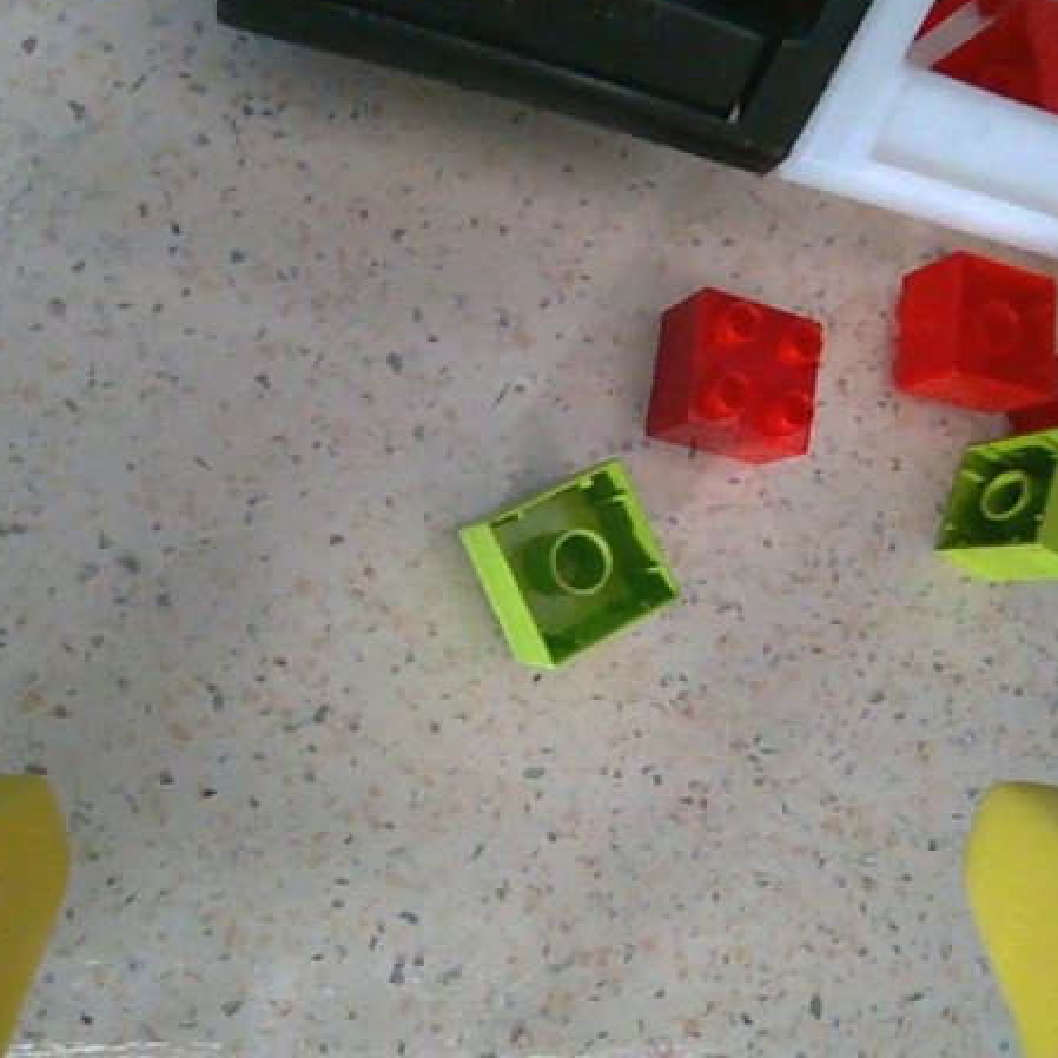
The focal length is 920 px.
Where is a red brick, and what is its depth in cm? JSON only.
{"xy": [736, 373], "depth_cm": 19.8}
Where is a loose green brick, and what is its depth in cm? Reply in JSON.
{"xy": [569, 566], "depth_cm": 18.6}
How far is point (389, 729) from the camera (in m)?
0.187
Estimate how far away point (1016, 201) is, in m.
0.211
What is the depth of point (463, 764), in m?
0.191
